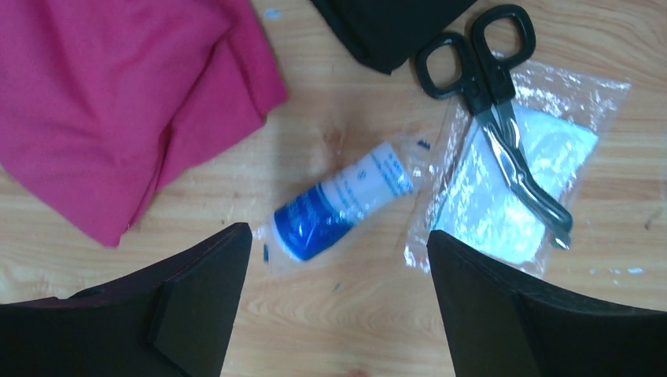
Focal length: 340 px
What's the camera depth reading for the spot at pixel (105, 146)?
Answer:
The camera sees the spot at pixel (105, 146) at a depth of 0.185 metres.
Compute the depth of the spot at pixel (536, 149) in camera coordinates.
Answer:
In this image, the depth of the spot at pixel (536, 149) is roughly 0.194 metres.
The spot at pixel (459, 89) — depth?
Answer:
The spot at pixel (459, 89) has a depth from the camera of 0.184 metres.
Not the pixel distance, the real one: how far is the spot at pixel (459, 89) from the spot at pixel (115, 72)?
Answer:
From the spot at pixel (459, 89) to the spot at pixel (115, 72) it is 0.184 metres.
